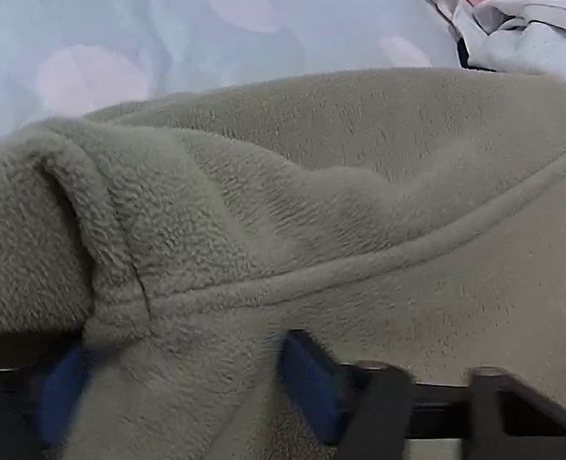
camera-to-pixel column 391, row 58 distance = 50 centimeters
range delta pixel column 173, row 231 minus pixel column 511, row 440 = 5 centimeters
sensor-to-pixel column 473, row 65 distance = 58 centimeters
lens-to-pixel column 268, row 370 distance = 14 centimeters
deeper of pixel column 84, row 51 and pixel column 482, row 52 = Pixel column 482, row 52
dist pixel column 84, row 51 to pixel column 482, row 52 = 44 centimeters
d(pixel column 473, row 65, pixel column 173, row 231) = 55 centimeters
